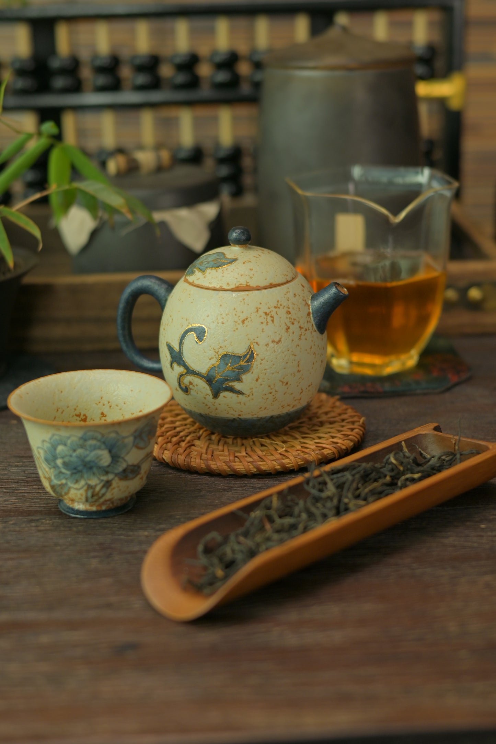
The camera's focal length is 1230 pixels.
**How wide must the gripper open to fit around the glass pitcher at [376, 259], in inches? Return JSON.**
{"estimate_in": 3.6}

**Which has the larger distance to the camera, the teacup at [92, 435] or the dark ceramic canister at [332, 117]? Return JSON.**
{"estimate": "dark ceramic canister"}

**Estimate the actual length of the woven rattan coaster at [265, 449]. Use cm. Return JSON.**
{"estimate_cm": 10.9}

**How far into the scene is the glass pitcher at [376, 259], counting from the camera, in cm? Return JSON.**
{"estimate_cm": 73.6}

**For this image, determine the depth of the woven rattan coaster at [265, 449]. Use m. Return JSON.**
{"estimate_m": 0.630}

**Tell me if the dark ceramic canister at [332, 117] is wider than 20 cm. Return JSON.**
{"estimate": false}

